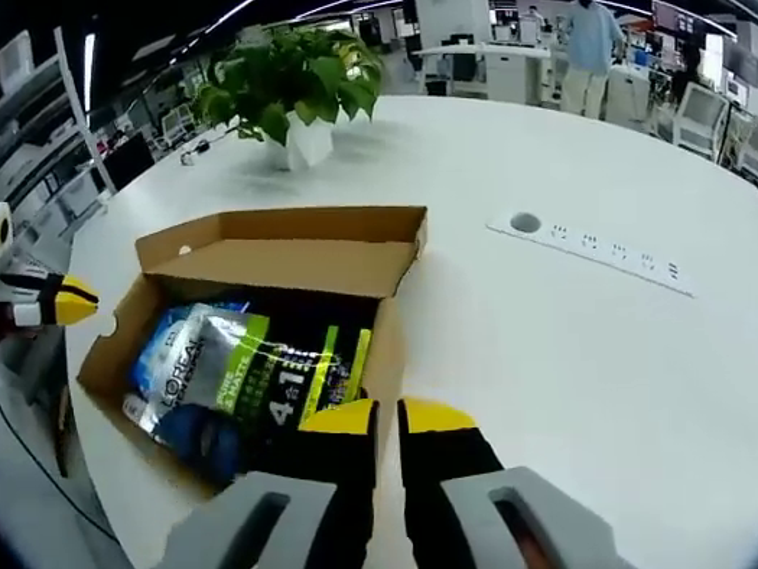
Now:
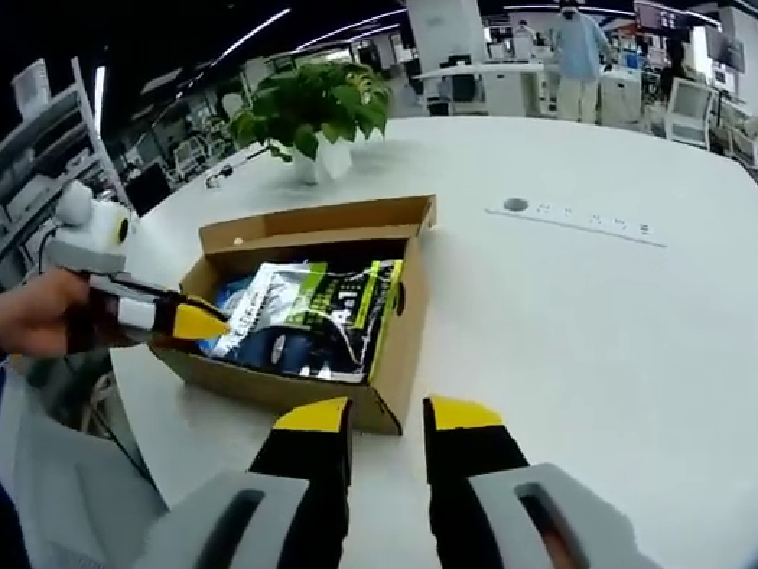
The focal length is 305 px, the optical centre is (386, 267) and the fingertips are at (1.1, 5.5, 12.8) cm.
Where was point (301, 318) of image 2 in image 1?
[233, 401]
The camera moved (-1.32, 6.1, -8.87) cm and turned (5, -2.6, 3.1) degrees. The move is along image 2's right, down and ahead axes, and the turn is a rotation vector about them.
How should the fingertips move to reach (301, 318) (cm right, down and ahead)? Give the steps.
Match in image 1: (233, 401)
Lens distortion: too large to triangulate
Depth by eye ≈ 24.7 cm
Right of the camera ≈ -7.2 cm
Down from the camera ≈ 4.3 cm
Offset = (right, down, depth) - fingertips = (-7.2, 4.3, 24.7) - (1.1, 5.5, 12.8) = (-8.3, -1.2, 11.9) cm
Is that point where the fingertips would close? no
